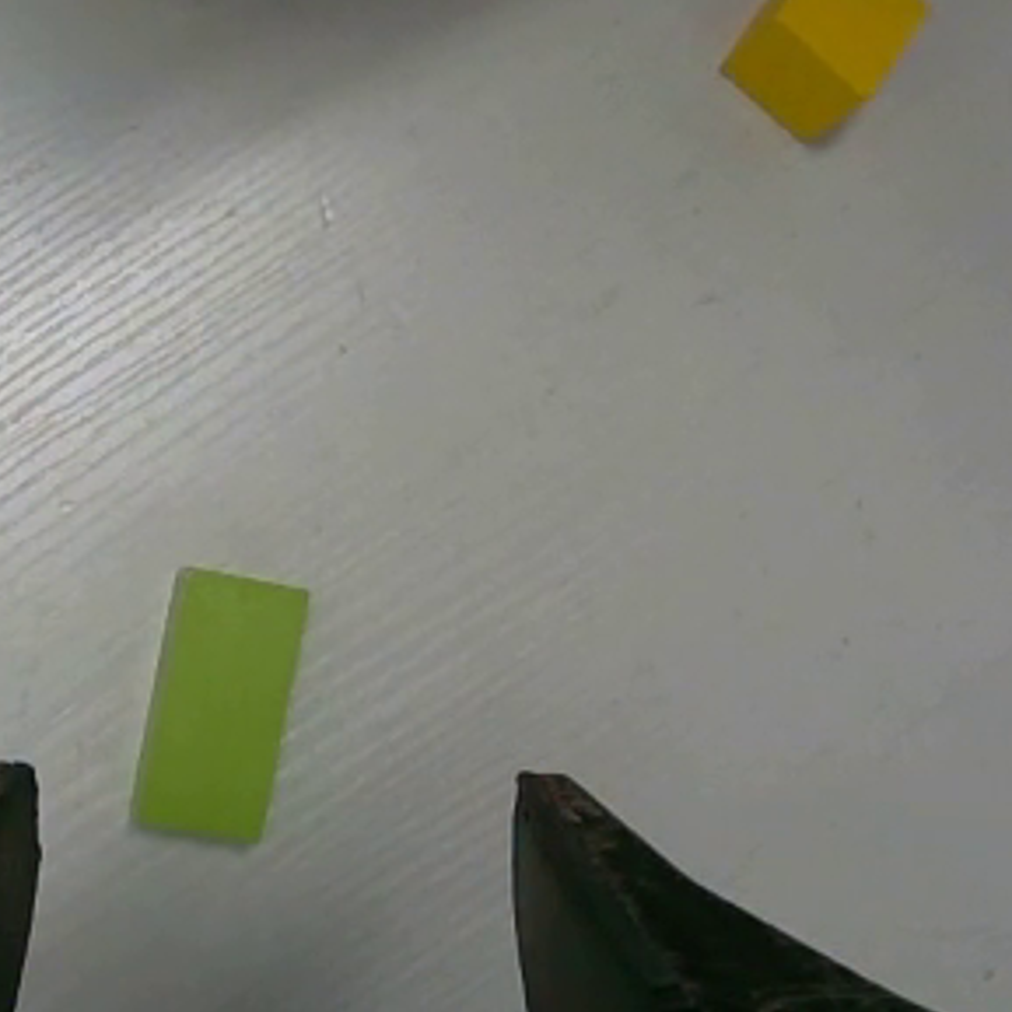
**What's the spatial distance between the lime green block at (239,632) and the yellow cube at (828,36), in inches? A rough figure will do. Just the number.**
7

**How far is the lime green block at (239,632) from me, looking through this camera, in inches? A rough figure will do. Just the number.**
10

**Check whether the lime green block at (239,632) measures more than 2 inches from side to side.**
no

